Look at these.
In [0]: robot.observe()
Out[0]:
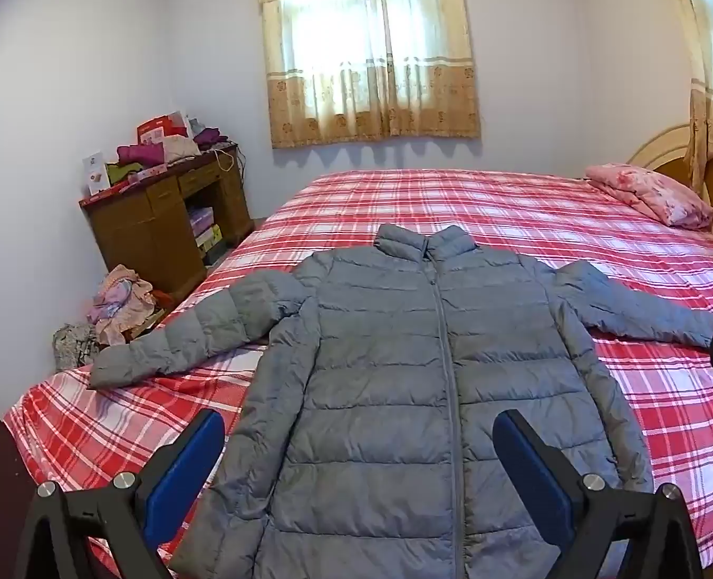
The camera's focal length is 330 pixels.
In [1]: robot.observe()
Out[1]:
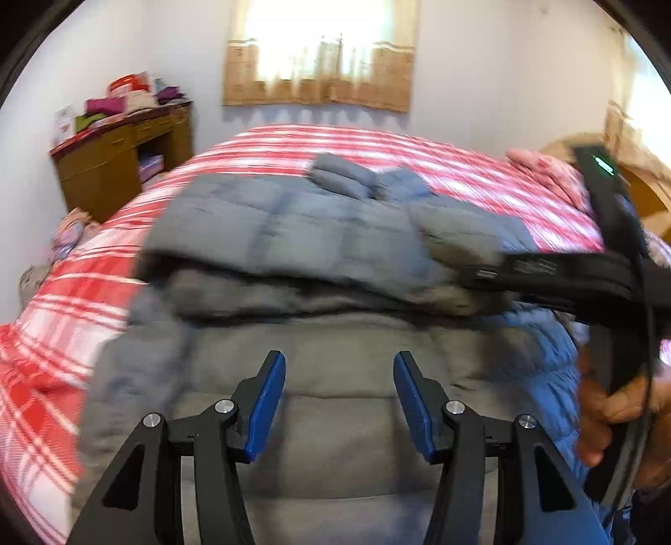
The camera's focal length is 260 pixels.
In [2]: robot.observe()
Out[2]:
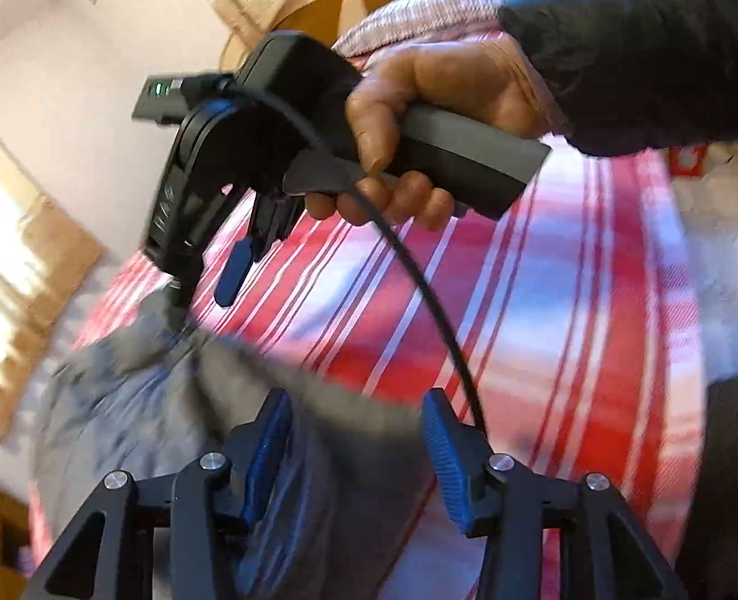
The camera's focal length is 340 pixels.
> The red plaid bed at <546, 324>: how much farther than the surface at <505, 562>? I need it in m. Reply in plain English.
by 0.139 metres
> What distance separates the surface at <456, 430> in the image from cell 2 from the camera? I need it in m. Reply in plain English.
The camera is 0.089 metres from the surface at <456, 430> in the image from cell 2.
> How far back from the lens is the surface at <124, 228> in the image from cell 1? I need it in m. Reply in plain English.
Roughly 0.275 metres.
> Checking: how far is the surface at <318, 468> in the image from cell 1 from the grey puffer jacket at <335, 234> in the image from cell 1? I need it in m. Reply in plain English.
About 0.165 metres, straight-line.
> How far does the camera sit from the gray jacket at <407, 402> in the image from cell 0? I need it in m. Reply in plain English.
Roughly 0.330 metres from the viewpoint.
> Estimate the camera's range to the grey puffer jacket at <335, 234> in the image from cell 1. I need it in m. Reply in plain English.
The grey puffer jacket at <335, 234> in the image from cell 1 sits about 0.204 metres away.
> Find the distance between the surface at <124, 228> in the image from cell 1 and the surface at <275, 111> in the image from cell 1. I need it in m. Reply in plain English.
Just about 1.930 metres.
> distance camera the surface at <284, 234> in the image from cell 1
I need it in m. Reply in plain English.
Close to 0.192 metres.
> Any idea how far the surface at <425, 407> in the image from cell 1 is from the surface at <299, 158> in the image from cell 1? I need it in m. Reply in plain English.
Roughly 0.589 metres.
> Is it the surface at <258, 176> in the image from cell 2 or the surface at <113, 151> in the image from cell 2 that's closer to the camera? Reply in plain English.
That would be the surface at <258, 176> in the image from cell 2.
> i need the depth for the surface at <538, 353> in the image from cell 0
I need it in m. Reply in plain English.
Estimated at 0.337 metres.
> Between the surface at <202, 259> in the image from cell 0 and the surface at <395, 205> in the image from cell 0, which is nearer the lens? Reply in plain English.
The surface at <395, 205> in the image from cell 0 is in front.
